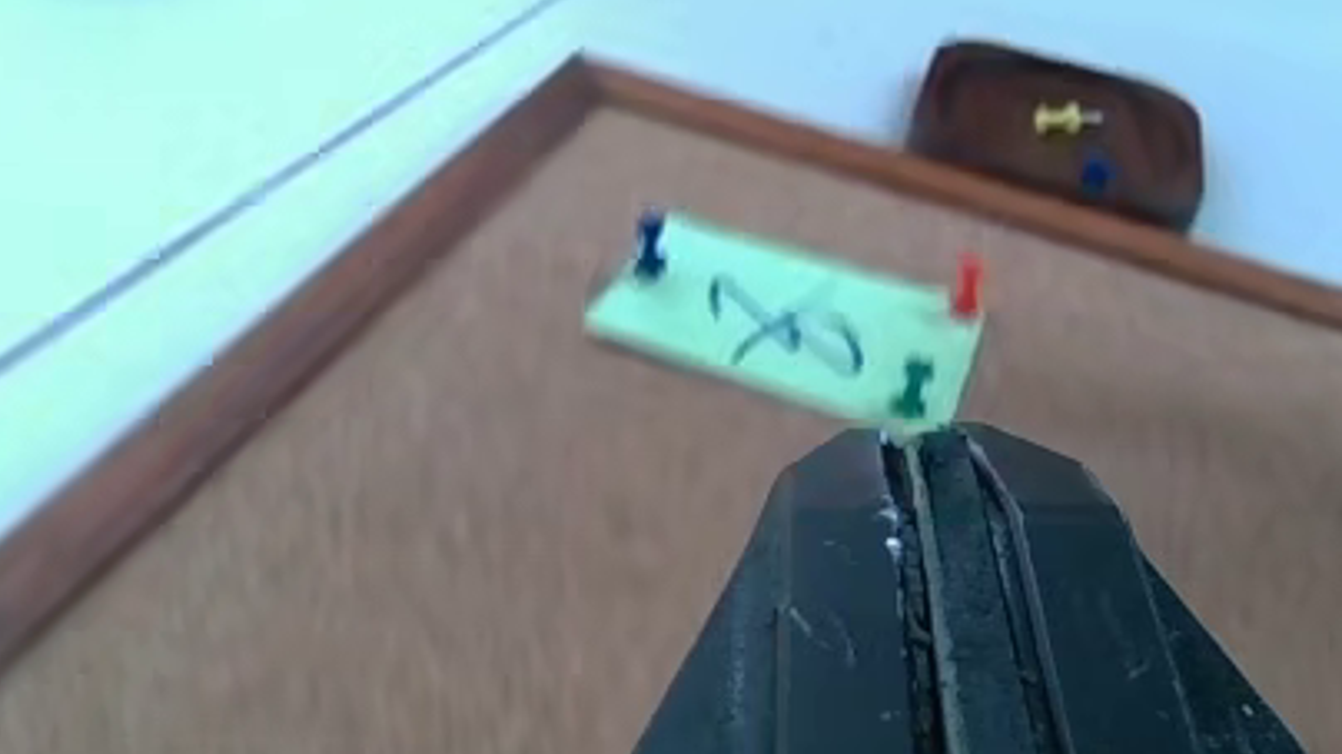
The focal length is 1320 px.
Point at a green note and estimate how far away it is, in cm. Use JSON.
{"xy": [822, 333], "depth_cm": 30.2}
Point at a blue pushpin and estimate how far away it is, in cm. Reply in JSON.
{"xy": [652, 217], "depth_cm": 31.2}
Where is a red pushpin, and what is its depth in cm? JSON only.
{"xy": [971, 267], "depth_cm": 32.0}
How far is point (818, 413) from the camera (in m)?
0.279
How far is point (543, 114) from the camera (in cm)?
35.5
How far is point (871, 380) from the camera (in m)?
0.291
